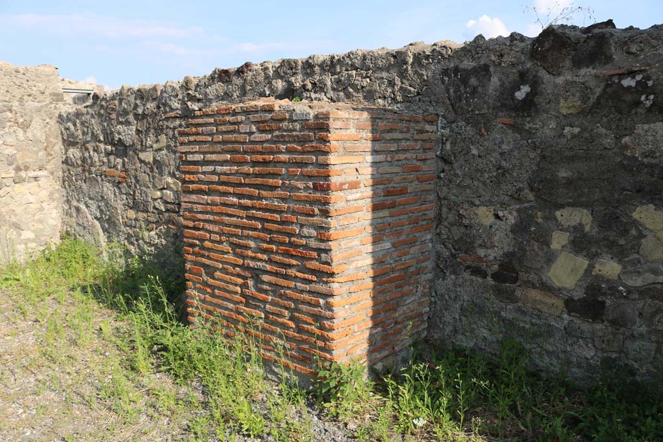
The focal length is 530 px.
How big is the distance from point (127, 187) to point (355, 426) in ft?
12.7

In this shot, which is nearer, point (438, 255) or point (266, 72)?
point (438, 255)

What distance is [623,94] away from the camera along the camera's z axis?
110 inches

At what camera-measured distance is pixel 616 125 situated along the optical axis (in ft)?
9.26

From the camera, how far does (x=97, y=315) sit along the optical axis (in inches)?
181

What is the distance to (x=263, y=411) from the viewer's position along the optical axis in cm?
303

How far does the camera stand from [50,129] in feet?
21.1

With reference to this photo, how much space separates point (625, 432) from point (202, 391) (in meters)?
2.37

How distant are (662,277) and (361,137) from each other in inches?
69.3

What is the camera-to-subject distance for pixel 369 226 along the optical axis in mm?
3133

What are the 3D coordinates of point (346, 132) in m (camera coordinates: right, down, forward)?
(0.08, -0.49, 2.96)

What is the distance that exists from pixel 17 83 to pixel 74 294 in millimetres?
2810

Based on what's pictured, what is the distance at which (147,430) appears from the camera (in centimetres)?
298

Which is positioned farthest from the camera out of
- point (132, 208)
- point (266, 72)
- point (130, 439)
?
point (132, 208)

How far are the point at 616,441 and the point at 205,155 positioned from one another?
290 cm

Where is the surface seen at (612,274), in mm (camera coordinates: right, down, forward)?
(1550, 292, 2916)

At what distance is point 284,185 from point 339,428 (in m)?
1.40

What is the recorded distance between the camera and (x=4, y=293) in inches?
205

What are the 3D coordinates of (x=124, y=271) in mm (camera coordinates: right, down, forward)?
(-2157, 527, 5520)

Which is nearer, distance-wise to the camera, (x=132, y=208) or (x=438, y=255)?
(x=438, y=255)

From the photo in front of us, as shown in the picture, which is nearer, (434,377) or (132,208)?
(434,377)

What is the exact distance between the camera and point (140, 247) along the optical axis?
5574mm

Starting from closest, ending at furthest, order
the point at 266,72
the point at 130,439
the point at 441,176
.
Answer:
the point at 130,439 < the point at 441,176 < the point at 266,72
